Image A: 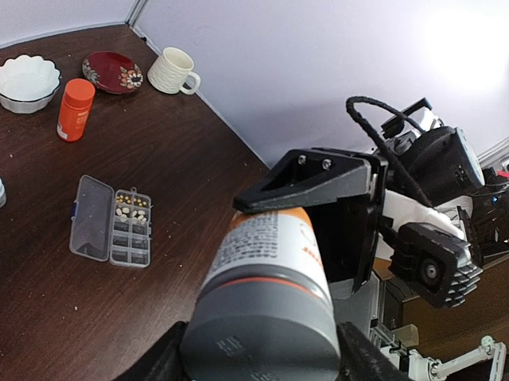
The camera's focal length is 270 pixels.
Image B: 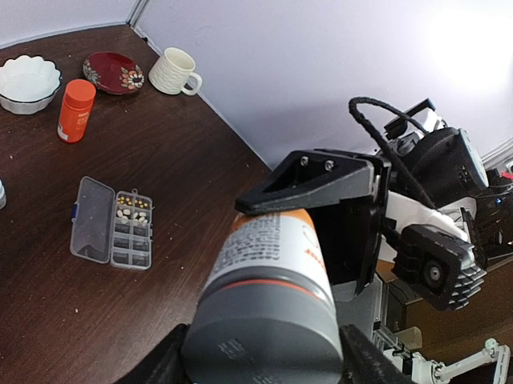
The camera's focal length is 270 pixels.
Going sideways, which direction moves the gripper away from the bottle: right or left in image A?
right
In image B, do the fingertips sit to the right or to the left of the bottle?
right
